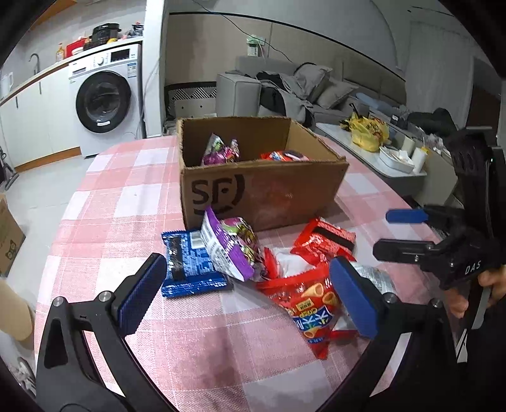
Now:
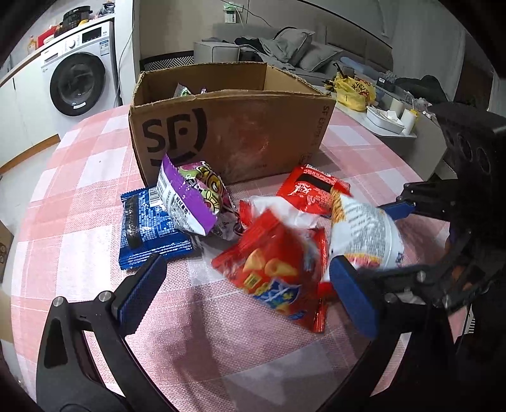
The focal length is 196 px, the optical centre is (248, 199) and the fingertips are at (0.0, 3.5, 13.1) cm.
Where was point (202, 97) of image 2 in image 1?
[243, 165]
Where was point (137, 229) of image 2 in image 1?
[181, 266]
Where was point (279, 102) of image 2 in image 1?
[303, 169]
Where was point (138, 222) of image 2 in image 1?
[181, 260]
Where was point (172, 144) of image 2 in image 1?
[214, 200]
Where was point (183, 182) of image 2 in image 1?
[226, 237]
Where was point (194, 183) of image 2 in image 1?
[235, 239]
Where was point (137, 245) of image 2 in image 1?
[180, 278]
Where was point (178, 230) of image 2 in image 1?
[218, 271]
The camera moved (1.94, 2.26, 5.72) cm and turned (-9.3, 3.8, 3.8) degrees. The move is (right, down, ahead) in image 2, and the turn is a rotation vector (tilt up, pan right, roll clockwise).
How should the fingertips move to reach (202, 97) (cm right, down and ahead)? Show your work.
In image 1: (243, 165)
Lens distortion: too large to triangulate
Depth by eye ~ 17.3 cm
Right of the camera ~ -4.6 cm
Down from the camera ~ -10.2 cm
Offset = (right, down, depth) - fingertips = (-4.6, -10.2, 17.3) - (0.0, 3.5, 13.1) = (-4.6, -13.7, 4.2) cm
Would the fingertips close on that exact spot? no
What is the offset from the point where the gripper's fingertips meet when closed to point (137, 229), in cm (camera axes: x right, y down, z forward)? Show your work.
In image 1: (181, 266)
Lens distortion: too large to triangulate
Depth by eye ~ 18.2 cm
Right of the camera ~ -11.9 cm
Down from the camera ~ 3.2 cm
Offset = (right, down, depth) - fingertips = (-11.9, 3.2, 18.2) - (0.0, 3.5, 13.1) = (-11.9, -0.3, 5.1) cm
Would the fingertips close on that exact spot? no
